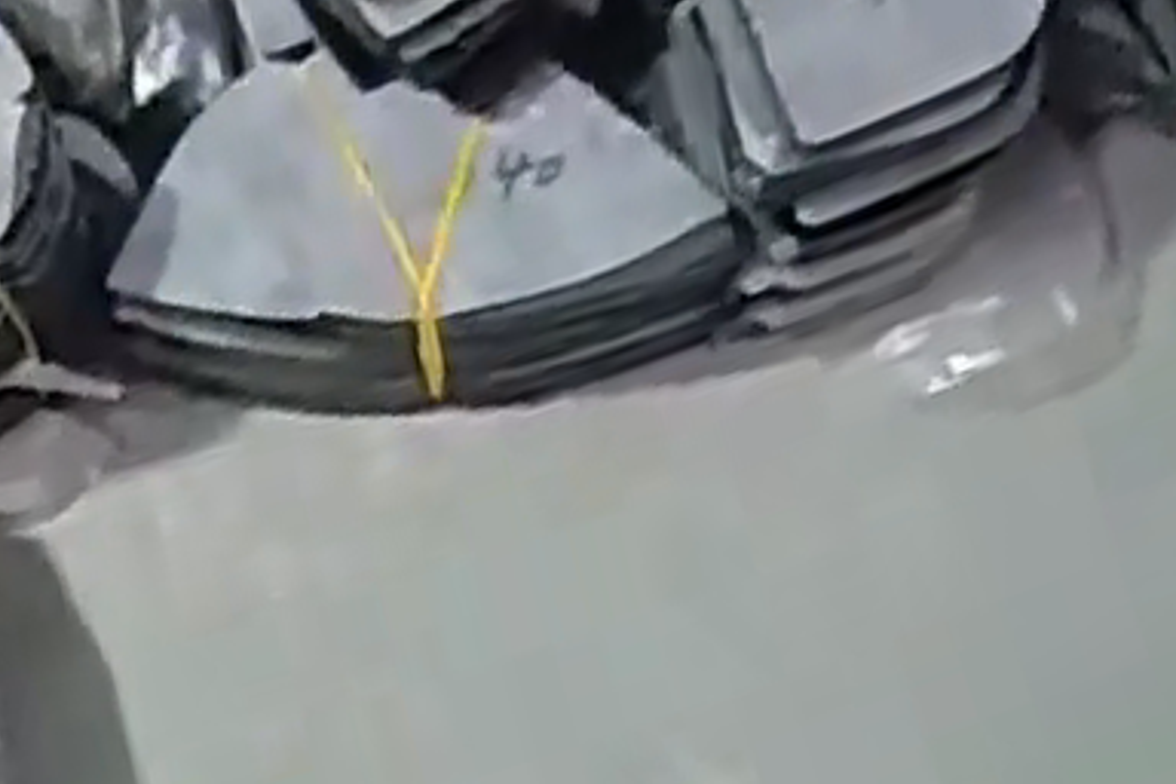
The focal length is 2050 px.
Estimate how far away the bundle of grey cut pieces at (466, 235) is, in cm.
60.3
